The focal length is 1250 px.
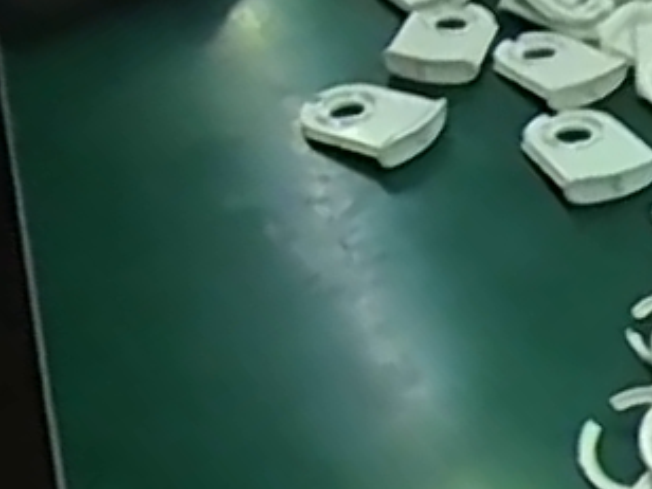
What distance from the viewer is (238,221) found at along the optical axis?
65.7 centimetres

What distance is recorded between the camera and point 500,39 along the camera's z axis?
2.550ft

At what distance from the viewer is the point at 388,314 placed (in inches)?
24.17

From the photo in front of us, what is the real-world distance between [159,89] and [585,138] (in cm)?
37.0

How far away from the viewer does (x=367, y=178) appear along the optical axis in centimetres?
69.2

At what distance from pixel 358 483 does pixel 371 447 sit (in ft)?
0.06

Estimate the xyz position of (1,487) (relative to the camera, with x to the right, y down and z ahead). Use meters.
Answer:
(-0.406, 0.308, 1.661)

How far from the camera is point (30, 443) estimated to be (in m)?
1.66

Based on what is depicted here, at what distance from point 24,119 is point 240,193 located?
0.28 metres

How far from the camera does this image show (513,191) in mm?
679

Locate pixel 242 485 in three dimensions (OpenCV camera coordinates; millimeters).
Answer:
(-35, 104, 551)

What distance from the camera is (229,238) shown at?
2.141 feet

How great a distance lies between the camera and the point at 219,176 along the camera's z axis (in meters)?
0.69

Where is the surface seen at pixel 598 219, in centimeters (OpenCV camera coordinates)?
(14.5, -1.4, 65.7)

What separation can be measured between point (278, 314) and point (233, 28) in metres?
0.34

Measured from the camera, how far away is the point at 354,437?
544 mm
